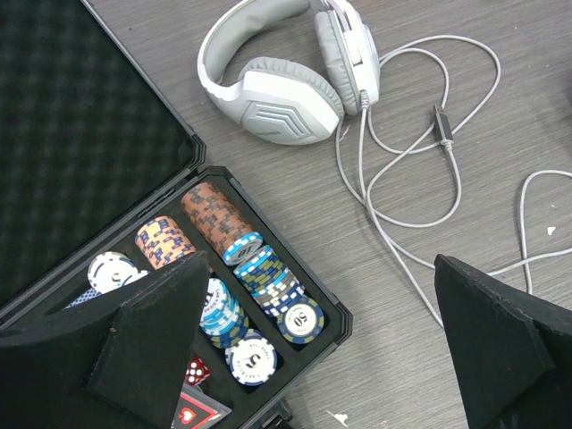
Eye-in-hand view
Q1. In this view, are the fingertips located to the left of the white over-ear headset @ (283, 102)?
A1. No.

Q2. In which horizontal direction in the image must the poker chip case @ (75, 161) be moved to line up with the gripper?
A2. right

